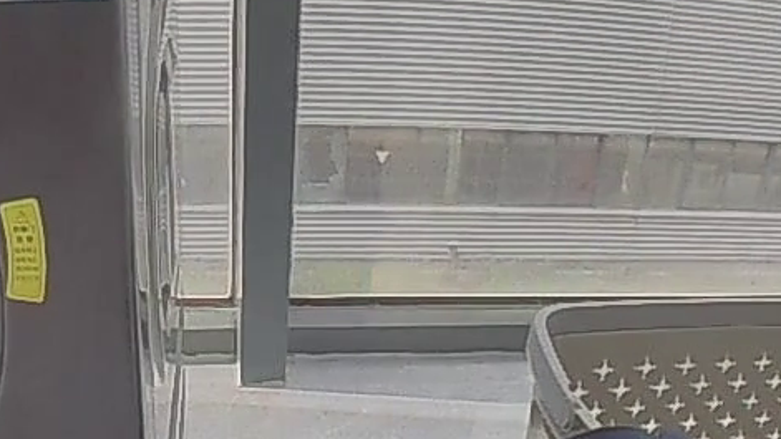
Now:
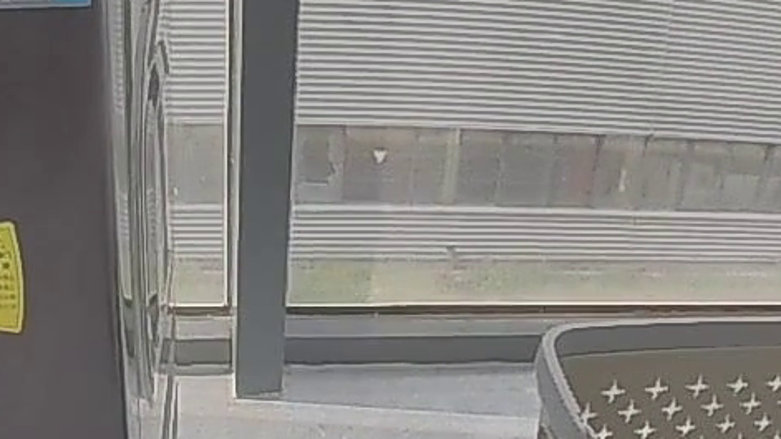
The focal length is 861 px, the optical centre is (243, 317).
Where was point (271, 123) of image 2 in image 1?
[273, 122]
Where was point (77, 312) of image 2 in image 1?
[95, 286]
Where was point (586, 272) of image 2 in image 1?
[587, 270]
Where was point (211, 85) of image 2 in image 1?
[214, 86]
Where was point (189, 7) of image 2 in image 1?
[194, 8]
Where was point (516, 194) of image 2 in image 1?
[514, 187]
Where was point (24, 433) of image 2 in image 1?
[44, 399]
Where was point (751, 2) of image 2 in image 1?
out of view
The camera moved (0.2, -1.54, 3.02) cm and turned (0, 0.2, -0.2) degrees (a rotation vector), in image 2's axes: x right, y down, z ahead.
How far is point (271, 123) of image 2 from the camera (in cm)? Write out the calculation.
Same point in image 1: (273, 122)
Lens distortion: small
Without the rotation = (273, 122) rotated by (0, -0.2, 0.2) degrees = (271, 122)
Parallax in y = 122 − 123 = -1 px, too small to triangulate
Depth by eye ≈ 101.0 cm
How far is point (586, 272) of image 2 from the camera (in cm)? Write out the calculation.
Same point in image 1: (587, 270)
Lens distortion: too large to triangulate
Depth by eye ≈ 131.4 cm
